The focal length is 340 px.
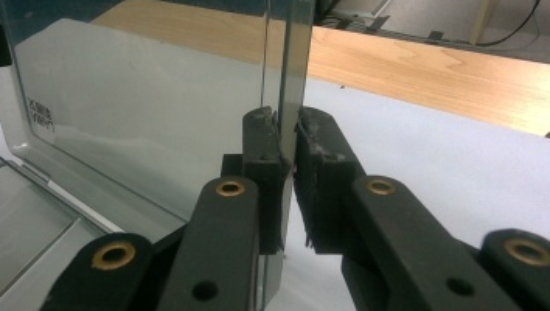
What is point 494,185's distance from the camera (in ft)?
0.608

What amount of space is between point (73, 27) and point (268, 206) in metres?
0.153

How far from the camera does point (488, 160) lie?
0.195 m

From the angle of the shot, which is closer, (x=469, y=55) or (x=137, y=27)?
(x=137, y=27)

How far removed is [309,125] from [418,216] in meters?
0.041

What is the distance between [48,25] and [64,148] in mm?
74

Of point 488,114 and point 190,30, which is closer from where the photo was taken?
point 190,30

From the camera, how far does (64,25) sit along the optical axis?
0.168m

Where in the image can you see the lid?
[142, 90]

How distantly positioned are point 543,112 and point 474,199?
11.0cm

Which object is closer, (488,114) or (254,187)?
(254,187)

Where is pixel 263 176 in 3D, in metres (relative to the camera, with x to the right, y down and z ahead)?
(-0.003, 0.005, 0.078)

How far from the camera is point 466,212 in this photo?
17.8cm

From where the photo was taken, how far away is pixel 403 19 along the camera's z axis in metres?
1.601

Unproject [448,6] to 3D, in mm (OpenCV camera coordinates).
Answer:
(819, -704, 1605)

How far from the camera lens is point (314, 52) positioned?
32.7 cm

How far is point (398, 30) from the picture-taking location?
60.99 inches

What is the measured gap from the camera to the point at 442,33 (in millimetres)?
1480
